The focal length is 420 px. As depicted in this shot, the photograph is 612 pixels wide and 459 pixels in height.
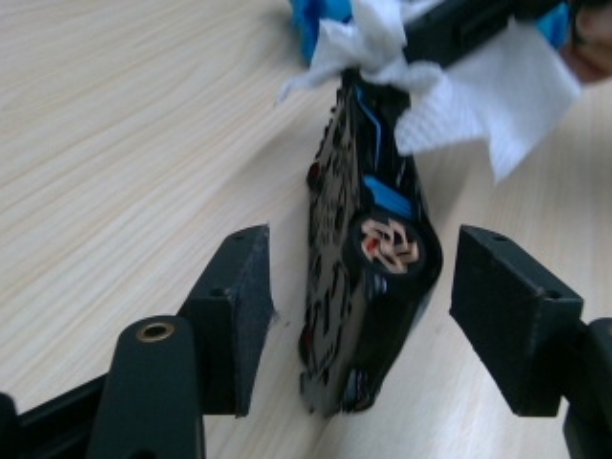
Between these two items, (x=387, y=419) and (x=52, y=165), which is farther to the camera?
(x=52, y=165)

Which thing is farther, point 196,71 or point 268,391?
point 196,71

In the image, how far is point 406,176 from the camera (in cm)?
13.0

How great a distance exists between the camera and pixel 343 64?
0.558 ft

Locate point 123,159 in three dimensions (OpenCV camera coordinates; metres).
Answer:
(-0.093, -0.036, 0.216)

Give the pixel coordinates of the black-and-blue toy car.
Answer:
[366,278]

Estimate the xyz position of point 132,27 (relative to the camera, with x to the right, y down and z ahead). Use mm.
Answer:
(-128, -150, 313)

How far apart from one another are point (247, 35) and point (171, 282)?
0.234 m

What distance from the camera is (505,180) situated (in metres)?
0.240

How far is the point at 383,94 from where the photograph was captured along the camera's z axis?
0.158 m

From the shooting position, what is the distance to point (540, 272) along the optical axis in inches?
2.96

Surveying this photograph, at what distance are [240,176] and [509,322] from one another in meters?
0.165

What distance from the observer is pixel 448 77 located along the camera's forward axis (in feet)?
0.530

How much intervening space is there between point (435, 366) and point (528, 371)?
9.2cm

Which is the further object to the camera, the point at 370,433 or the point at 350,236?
the point at 370,433

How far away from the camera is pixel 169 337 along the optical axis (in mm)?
66

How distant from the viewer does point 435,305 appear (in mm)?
177

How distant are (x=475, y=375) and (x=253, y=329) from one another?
0.110 m
